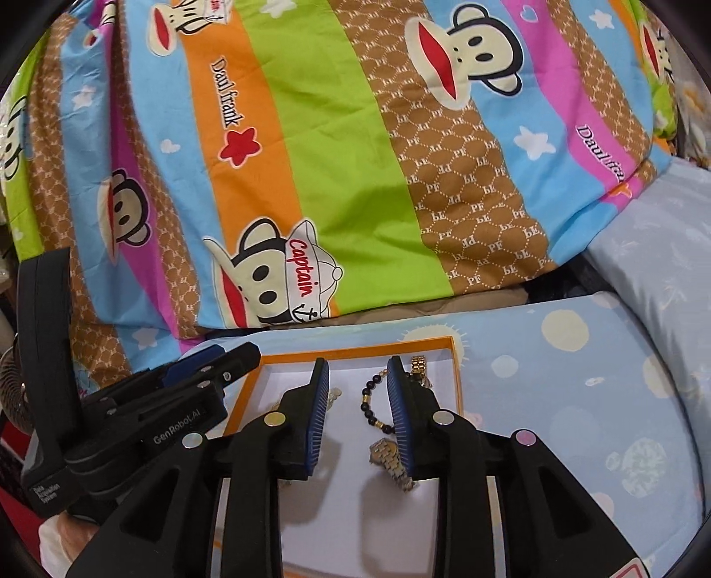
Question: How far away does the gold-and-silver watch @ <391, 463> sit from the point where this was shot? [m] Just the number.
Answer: 0.175

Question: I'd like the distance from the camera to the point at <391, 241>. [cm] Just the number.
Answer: 36.6

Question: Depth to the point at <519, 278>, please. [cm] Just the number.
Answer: 29.4

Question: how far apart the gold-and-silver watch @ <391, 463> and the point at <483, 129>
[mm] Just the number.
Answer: 408

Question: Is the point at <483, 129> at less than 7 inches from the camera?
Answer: Nope.

